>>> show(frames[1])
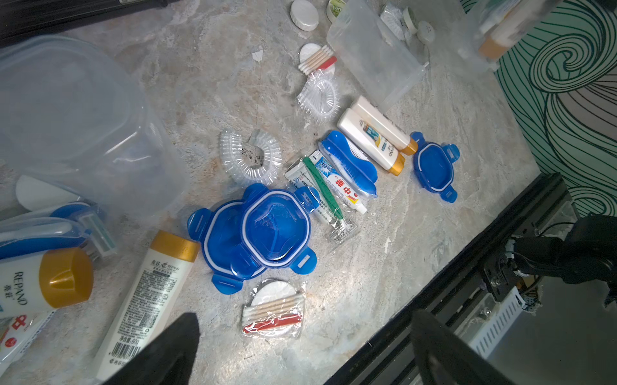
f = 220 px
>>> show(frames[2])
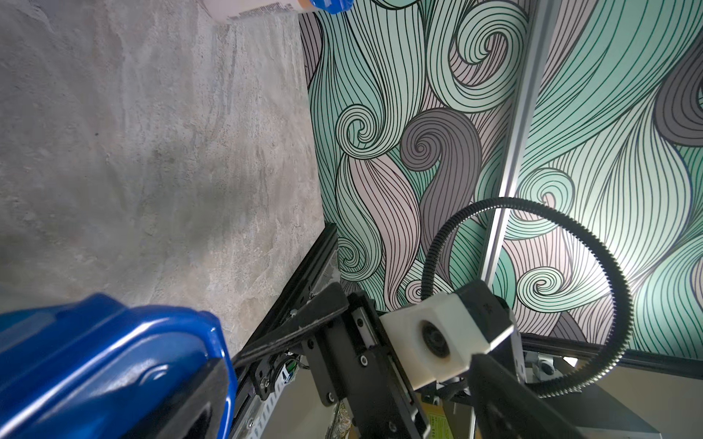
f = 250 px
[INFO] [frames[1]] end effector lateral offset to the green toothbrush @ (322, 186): Right by 0.024 meters
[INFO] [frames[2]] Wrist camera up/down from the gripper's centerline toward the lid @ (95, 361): Up
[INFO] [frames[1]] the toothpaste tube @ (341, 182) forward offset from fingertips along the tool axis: 0.215 meters
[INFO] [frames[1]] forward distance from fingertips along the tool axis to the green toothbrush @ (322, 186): 0.201 meters
